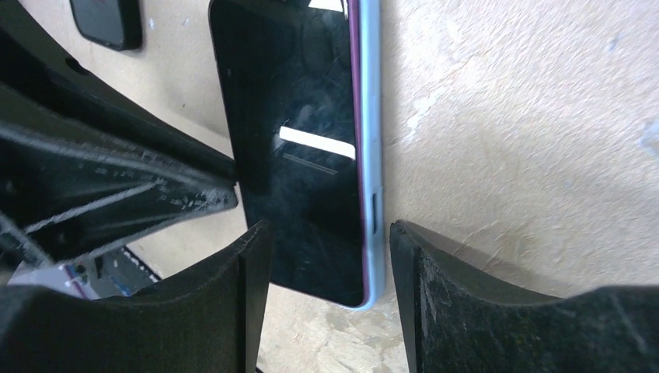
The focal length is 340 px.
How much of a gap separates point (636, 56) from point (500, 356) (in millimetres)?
91

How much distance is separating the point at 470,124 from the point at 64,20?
0.343 meters

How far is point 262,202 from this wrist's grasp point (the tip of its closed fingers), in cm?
4.6

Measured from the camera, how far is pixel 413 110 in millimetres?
131

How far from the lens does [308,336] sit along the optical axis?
8.53 inches

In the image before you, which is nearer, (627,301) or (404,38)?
(627,301)

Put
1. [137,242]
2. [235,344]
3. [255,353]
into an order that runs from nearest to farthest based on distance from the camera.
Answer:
1. [235,344]
2. [255,353]
3. [137,242]

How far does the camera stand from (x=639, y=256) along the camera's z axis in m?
0.104

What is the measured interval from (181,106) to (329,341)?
0.583ft

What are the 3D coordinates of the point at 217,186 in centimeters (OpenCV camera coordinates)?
(-5.4, -0.2, 15.3)

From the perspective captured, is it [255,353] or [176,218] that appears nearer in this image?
[255,353]

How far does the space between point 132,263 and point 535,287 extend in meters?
0.371

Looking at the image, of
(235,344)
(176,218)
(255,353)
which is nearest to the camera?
(235,344)

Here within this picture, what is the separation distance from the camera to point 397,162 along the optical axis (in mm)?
142

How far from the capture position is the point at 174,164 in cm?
14.2

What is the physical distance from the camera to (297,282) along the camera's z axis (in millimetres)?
182

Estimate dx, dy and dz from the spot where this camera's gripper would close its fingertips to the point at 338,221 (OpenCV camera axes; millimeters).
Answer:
(3, -2, 3)

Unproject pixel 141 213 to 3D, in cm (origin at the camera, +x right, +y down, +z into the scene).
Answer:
(-8.8, 1.0, 15.2)

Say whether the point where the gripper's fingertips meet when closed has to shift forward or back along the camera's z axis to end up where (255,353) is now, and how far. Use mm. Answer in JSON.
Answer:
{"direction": "back", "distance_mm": 37}

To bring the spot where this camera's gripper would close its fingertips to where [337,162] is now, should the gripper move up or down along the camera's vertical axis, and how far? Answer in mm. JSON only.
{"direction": "up", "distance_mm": 27}

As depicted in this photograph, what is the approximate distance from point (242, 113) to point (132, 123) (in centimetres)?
4.6

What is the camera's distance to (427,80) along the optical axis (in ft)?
0.409

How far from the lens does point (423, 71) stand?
0.125 metres

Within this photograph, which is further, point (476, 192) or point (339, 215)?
point (339, 215)

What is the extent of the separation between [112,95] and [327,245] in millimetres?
114

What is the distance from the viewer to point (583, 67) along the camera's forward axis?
0.321 feet

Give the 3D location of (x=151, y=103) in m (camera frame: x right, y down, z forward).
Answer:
(-0.133, -0.064, 0.241)
